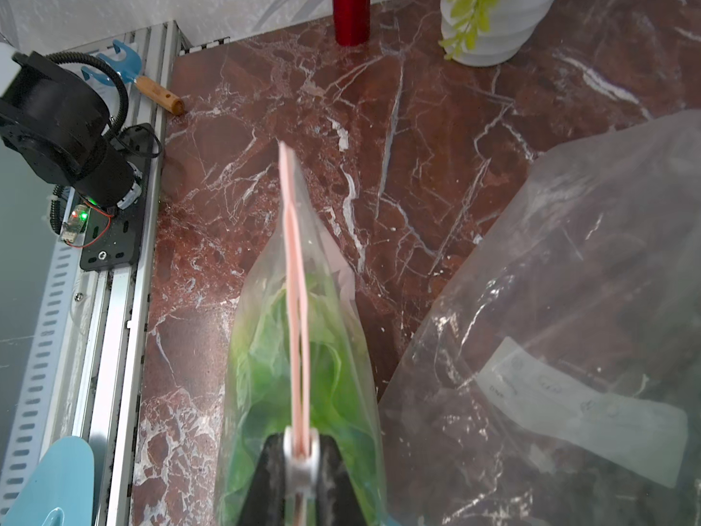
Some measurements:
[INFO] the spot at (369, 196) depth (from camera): 36.0 cm
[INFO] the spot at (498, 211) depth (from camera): 34.7 cm
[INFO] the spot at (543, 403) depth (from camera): 28.1 cm
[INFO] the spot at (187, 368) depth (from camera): 29.5 cm
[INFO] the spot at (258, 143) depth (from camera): 39.5 cm
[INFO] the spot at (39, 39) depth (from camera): 47.1 cm
